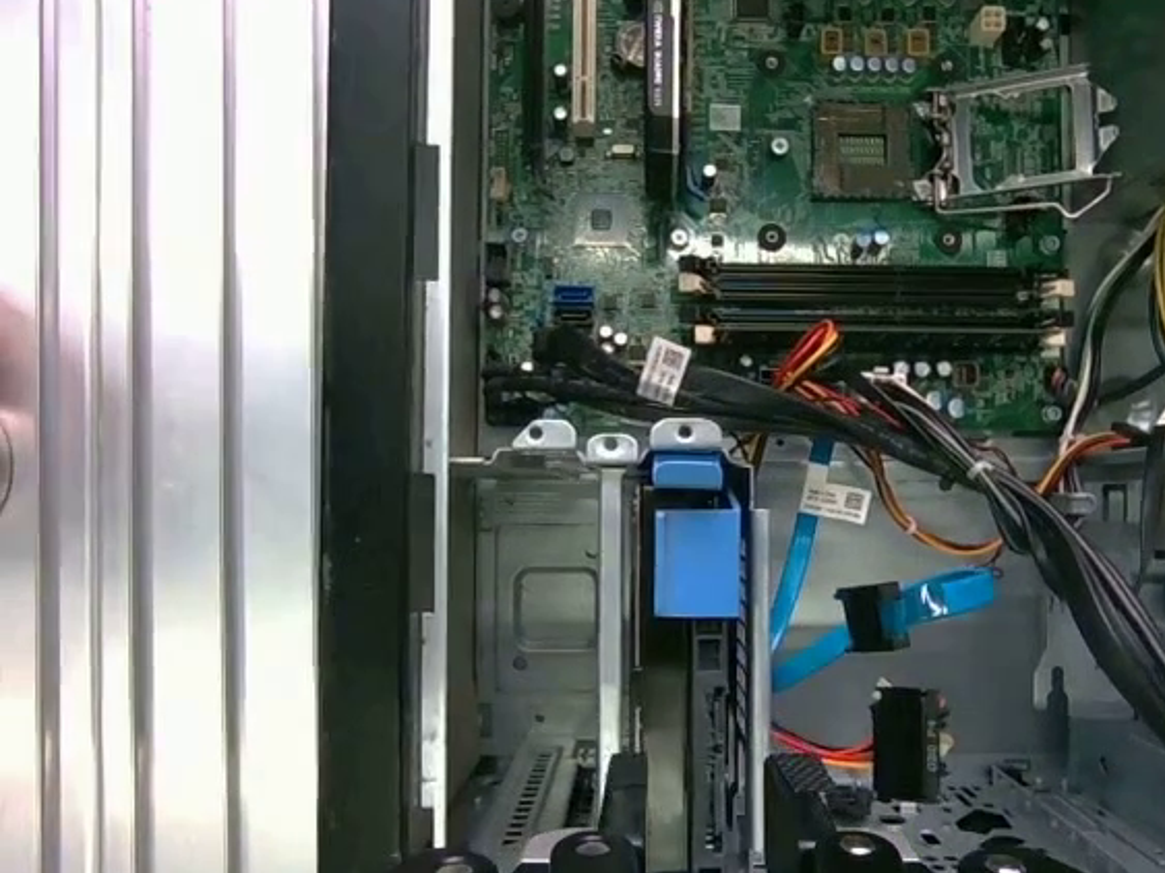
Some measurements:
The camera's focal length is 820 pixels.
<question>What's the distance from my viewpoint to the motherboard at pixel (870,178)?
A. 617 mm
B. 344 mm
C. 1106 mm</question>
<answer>B. 344 mm</answer>
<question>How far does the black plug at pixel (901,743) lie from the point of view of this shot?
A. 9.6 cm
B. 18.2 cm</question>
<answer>B. 18.2 cm</answer>
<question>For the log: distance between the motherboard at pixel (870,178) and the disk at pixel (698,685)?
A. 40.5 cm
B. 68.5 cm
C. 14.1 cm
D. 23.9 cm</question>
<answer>D. 23.9 cm</answer>
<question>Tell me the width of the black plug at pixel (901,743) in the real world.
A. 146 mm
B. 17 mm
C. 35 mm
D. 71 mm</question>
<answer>B. 17 mm</answer>
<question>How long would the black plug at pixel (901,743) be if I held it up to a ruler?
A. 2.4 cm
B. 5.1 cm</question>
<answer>A. 2.4 cm</answer>
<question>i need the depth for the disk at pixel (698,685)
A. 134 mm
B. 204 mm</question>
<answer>B. 204 mm</answer>
